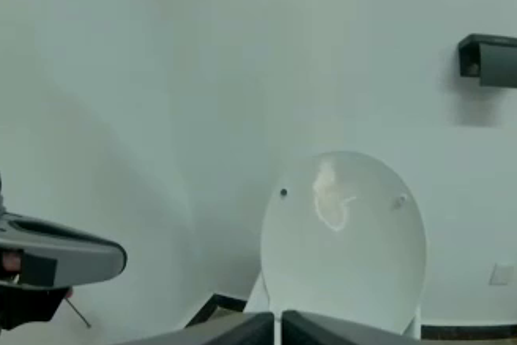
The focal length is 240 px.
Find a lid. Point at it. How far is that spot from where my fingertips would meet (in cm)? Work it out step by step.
Where the fingertips would meet: pixel (261, 304), depth: about 10.7 cm
Lid: pixel (342, 232), depth: about 48.2 cm
Forward = object depth - fingertip depth = 48.2 - 10.7 = 37.5 cm
Right of the fingertips: about 14.6 cm
Down from the fingertips: about 2.9 cm
Distance = sqrt(forward^2 + right^2 + down^2) = sqrt(37.5^2 + 14.6^2 + 2.9^2) = 40.3 cm
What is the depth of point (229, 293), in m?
1.109
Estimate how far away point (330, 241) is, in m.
0.498
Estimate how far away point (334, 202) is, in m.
0.485
